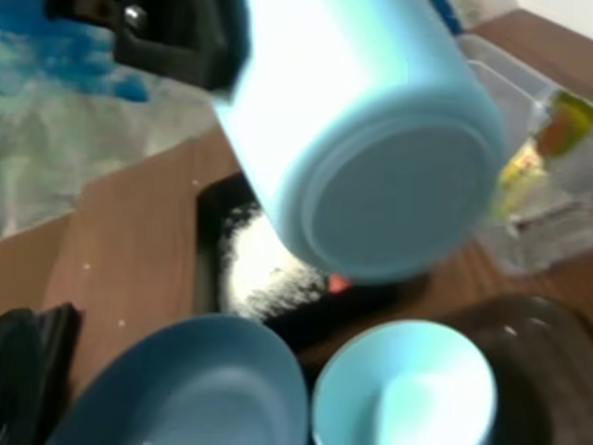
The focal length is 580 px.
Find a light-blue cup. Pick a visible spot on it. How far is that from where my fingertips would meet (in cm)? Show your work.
Where the fingertips would meet: at (333, 355), depth: about 9.5 cm
Light-blue cup: at (405, 394), depth: about 41.9 cm
Forward = object depth - fingertip depth = 41.9 - 9.5 = 32.4 cm
Right of the fingertips: about 5.2 cm
Down from the fingertips: about 14.8 cm
Straight-line distance = sqrt(forward^2 + right^2 + down^2) = sqrt(32.4^2 + 5.2^2 + 14.8^2) = 36.0 cm
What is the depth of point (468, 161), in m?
0.135
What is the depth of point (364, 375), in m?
0.423
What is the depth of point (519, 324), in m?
0.442
